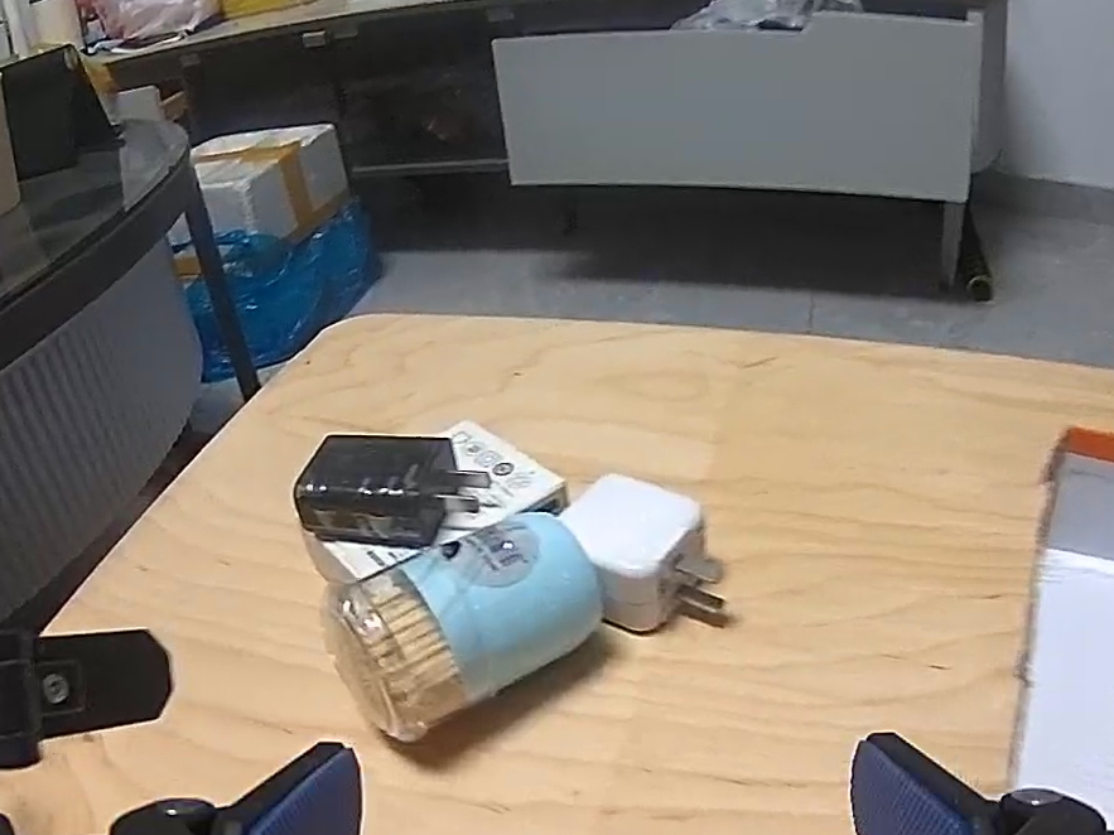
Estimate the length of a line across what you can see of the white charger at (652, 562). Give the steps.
Actual span ≈ 4.7 cm
Edge pixels: (614, 474), (674, 612)
Span in the image = sqrt((674 - 614)^2 + (612 - 474)^2) = 150 px
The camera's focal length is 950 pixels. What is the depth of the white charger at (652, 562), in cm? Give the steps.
Depth = focal length * actual span / span in the image = 950 * 4.7 / 150 = 29.8 cm
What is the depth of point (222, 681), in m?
0.28
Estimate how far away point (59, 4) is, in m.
1.22
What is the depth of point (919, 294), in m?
1.20
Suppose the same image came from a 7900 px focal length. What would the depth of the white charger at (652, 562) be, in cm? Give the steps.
Depth = focal length * actual span / span in the image = 7900 * 4.7 / 150 = 247.5 cm
